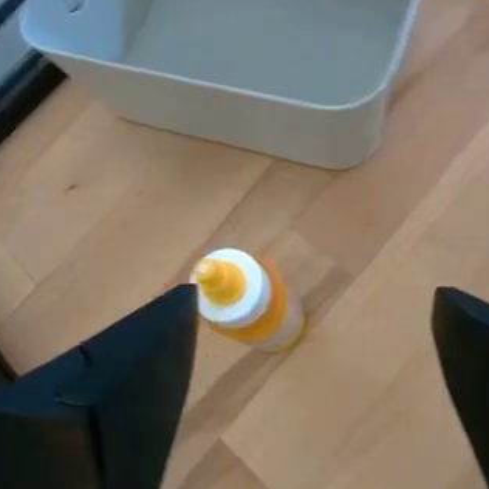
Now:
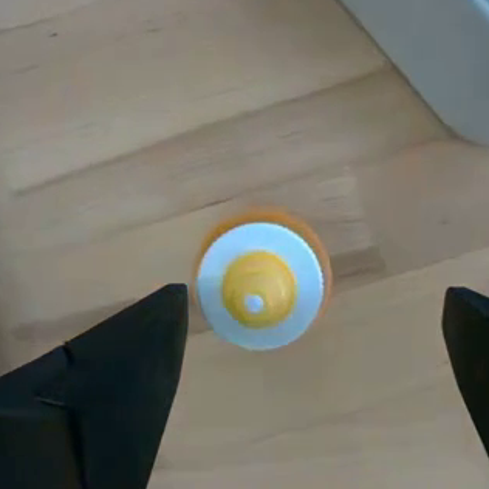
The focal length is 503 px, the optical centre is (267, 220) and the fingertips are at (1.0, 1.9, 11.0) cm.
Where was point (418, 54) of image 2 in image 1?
[276, 140]
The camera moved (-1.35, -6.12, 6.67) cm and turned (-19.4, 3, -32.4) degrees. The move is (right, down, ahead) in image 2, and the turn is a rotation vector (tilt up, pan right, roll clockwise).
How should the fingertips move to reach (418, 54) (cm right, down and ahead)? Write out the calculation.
Match in image 1: (276, 140)
Lens distortion: small
Corrected for the turn = (276, 140) rotated by (19.4, -3, 32.4) degrees = (347, -29)
Disparity in y = -29 - 54 = -83 px
Pixels from centre = -29 - 220 = -249 px
Depth = (focal length * move down - pixels from centre * move ahead) / disparity = (503 * (-6.12) - (-249) * 6.67) / (-83) = (-3078.36 - (-1660.83)) / (-83) = -1417.53 / (-83) = 17.1 cm
Right of the camera = (x - centre x) * depth / focal length = (418 - 267) * 17.1 / 503 = 5.1 cm
Down from the camera = (y - centre y) * depth / focal length = (54 - 220) * 17.1 / 503 = -5.6 cm
Offset = (right, down, depth) - fingertips = (5.1, -5.6, 17.1) - (1.0, 1.9, 11.0) = (4.1, -7.5, 6.1) cm
Would closing now pinch that exact spot? no
